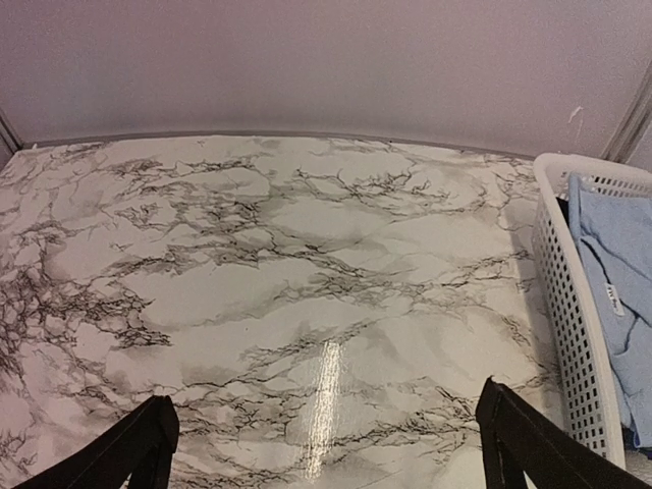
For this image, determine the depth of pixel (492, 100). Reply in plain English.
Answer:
From the viewpoint of this photo, pixel (492, 100) is 42.4 cm away.
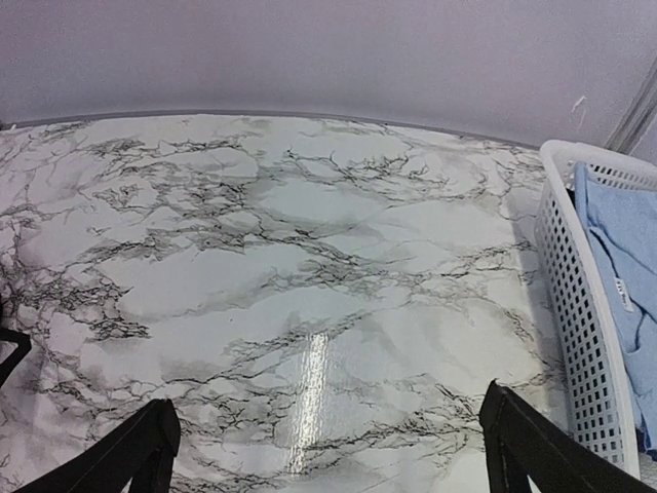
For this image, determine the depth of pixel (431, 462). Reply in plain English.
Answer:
From the viewpoint of this photo, pixel (431, 462) is 23.3 cm away.
